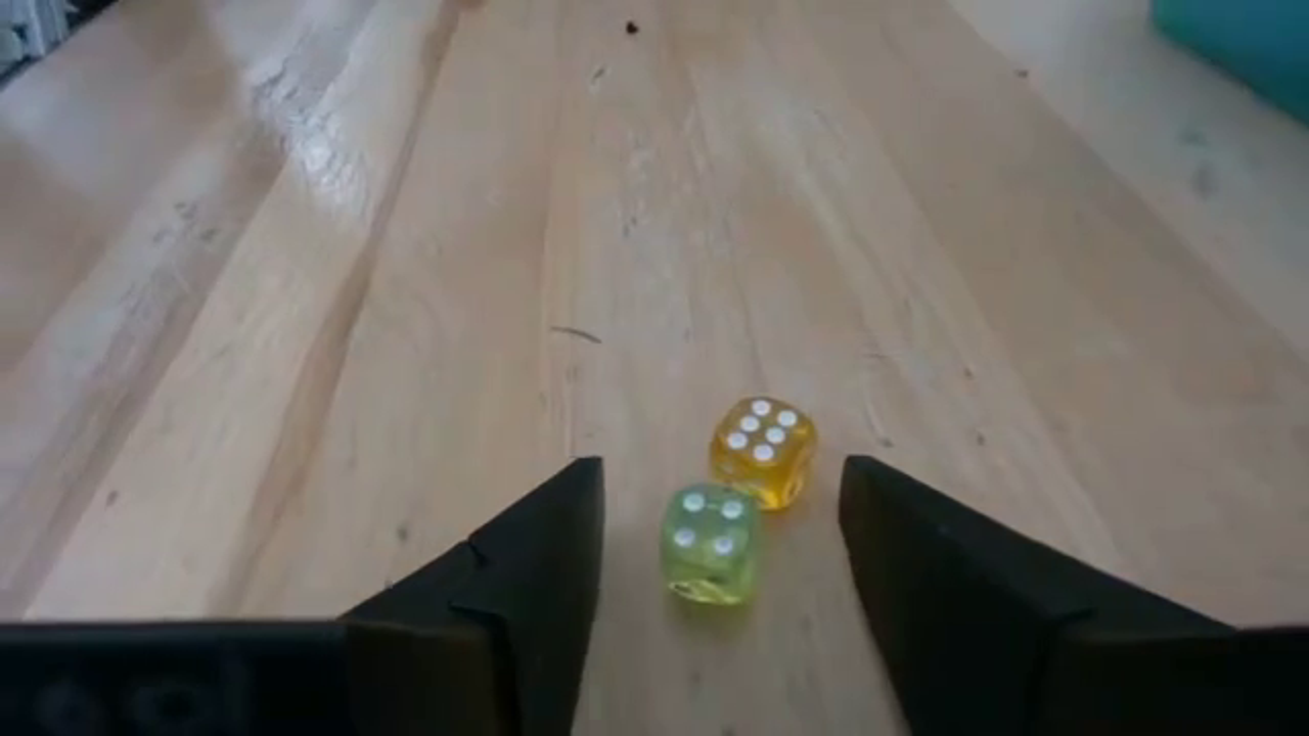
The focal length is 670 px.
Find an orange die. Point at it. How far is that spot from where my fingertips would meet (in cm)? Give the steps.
Where the fingertips would meet: at (725, 490), depth ≈ 10.9 cm
Orange die: at (765, 436), depth ≈ 10.9 cm
Ahead = object depth - fingertip depth = 10.9 - 10.9 = 0.0 cm
Right of the fingertips ≈ 0.7 cm
Down from the fingertips ≈ -0.9 cm
Straight-line distance = √(ahead² + right² + down²) = √(0.0² + 0.7² + (-0.9)²) = 1.1 cm
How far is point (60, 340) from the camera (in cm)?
17.7
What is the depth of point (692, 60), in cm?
22.8
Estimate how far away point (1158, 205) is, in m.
0.147
